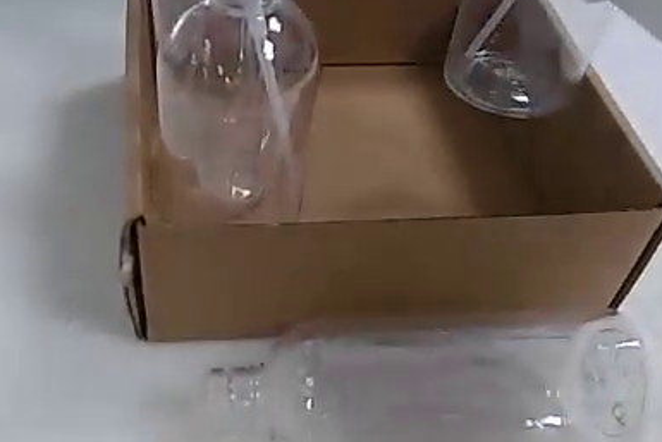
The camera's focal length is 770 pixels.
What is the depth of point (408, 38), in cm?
32.7
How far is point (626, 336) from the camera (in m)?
0.238
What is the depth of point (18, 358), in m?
0.228
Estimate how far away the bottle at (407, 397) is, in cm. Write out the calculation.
Physical size ≈ 12.6 cm
Opposite edges: (210, 405), (645, 388)
Apparent size = sqrt((645 - 210)^2 + (405 - 388)^2) = 435 px
Depth = focal length * physical size / apparent size = 770 * 12.6 / 435 = 22.3 cm
